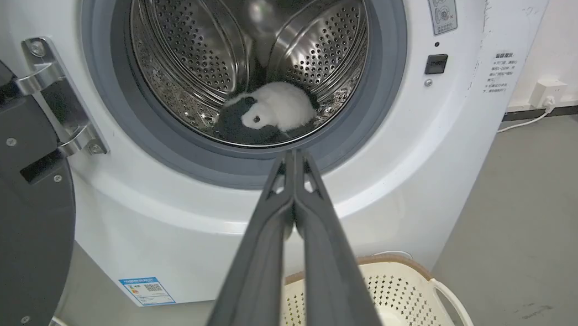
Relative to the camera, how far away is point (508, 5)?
24.9cm

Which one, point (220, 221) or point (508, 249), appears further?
point (508, 249)

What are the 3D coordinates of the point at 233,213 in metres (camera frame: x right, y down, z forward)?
(-0.089, 0.079, 0.436)

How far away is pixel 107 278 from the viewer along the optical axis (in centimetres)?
65.3

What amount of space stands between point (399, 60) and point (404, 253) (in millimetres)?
365

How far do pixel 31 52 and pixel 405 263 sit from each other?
0.59m

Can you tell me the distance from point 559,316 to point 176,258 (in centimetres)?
77.0

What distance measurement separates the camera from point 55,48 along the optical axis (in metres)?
0.28

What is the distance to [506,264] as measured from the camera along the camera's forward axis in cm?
60.1

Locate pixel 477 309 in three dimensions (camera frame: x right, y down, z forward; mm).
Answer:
(393, 307, 537)

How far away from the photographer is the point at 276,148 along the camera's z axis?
449 millimetres

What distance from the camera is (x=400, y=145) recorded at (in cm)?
37.0

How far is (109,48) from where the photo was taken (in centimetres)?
28.8

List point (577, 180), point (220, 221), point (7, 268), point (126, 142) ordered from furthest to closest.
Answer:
1. point (577, 180)
2. point (220, 221)
3. point (126, 142)
4. point (7, 268)

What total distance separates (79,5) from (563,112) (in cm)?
150.6

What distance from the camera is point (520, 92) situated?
2.994 ft

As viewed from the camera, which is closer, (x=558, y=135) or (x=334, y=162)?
(x=334, y=162)

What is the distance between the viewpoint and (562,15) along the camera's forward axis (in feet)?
2.51

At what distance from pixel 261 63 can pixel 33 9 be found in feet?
1.73

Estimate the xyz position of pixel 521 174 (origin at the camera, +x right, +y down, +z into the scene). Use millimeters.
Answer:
(737, 37, 802)

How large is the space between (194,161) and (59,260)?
0.19 metres

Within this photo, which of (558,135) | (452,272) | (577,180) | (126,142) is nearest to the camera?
(126,142)
